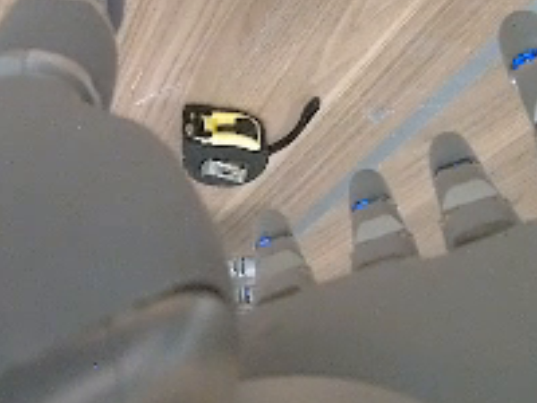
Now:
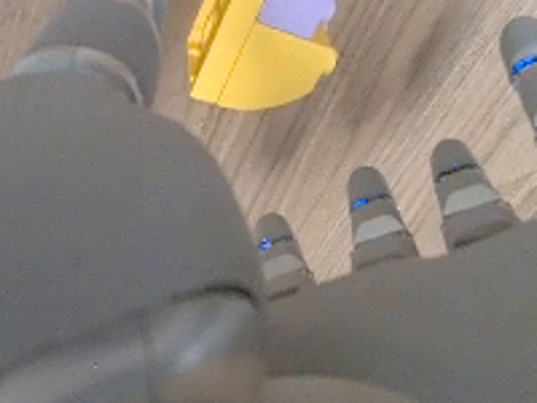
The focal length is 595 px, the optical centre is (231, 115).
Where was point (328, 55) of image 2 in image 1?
out of view
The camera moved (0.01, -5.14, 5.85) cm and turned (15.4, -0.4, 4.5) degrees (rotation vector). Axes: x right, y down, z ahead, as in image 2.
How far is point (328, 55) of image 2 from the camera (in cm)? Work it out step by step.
Match in image 1: out of view, so can't triangulate
Depth ≈ 19.4 cm
